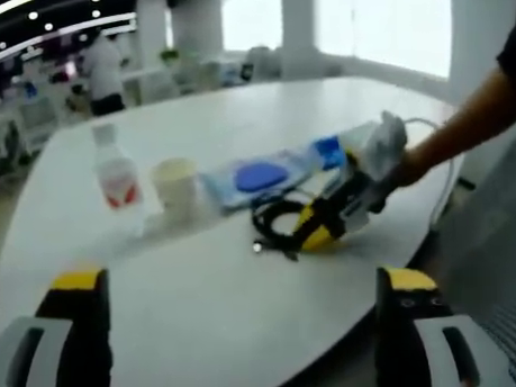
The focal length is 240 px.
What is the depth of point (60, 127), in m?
1.74
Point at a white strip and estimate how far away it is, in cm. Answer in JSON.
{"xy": [93, 23], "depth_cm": 439.2}
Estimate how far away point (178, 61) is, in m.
3.44
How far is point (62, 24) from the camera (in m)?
3.91
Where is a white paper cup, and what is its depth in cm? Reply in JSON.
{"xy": [174, 174], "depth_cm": 33.5}
